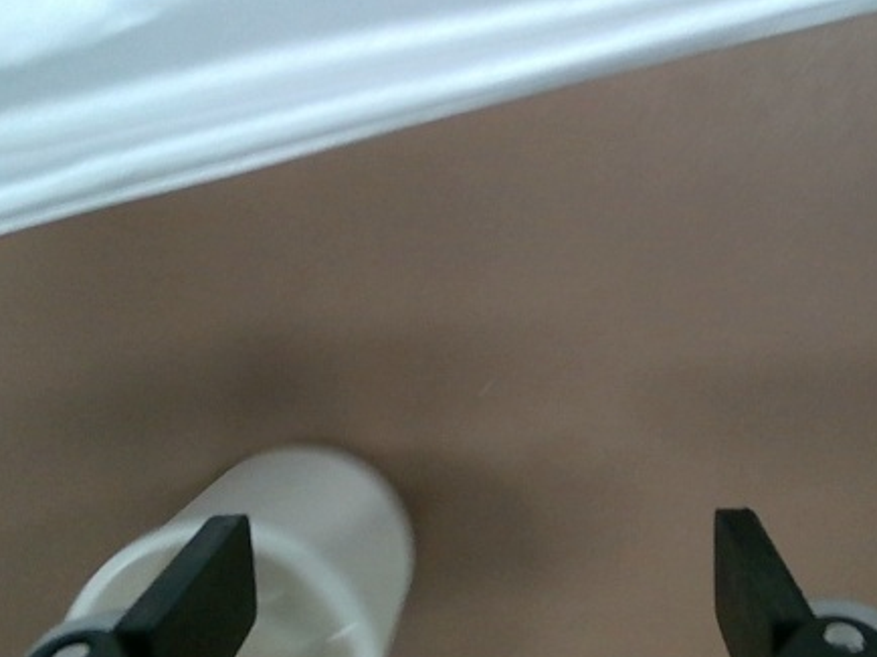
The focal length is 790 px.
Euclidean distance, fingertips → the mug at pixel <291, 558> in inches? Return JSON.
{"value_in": 3.3}
